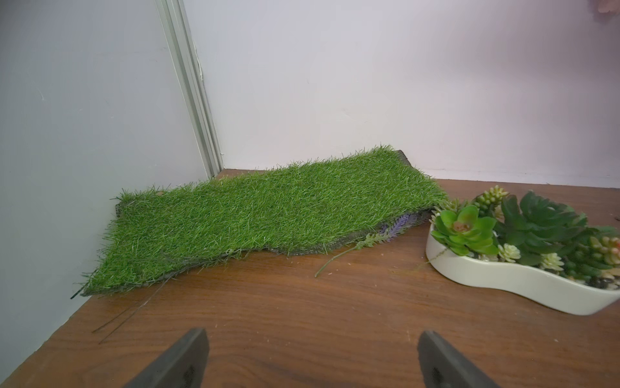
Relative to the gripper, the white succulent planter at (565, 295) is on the right.
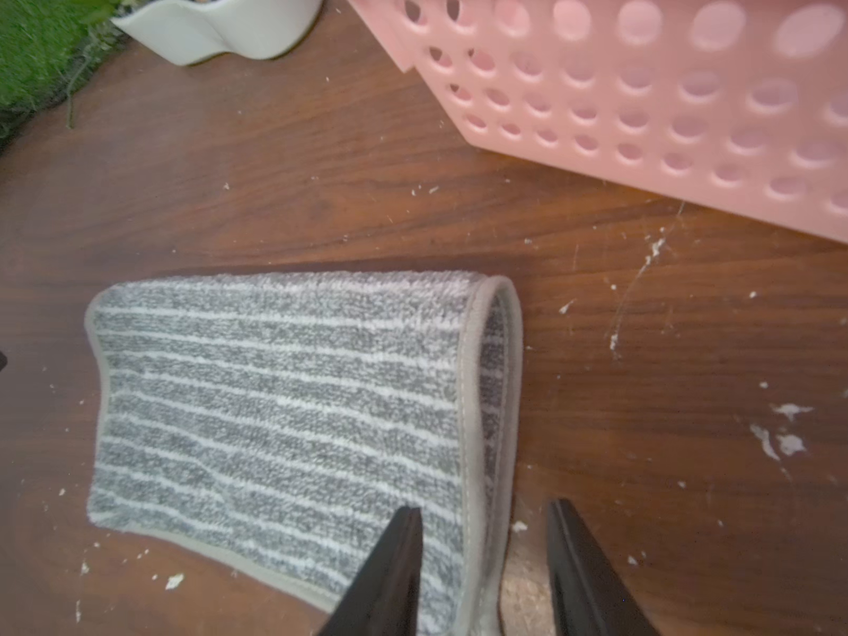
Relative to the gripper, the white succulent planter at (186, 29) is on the left.
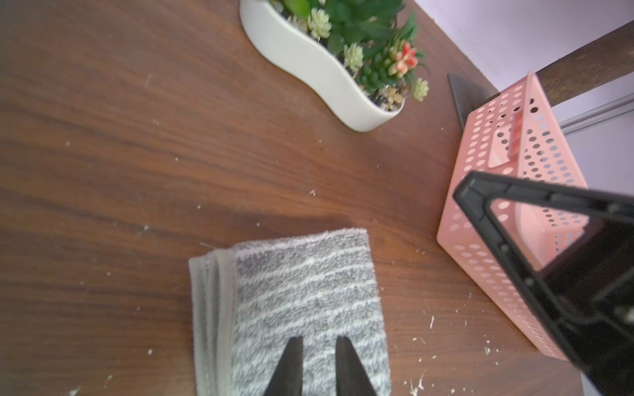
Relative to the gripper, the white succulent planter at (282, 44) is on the left.
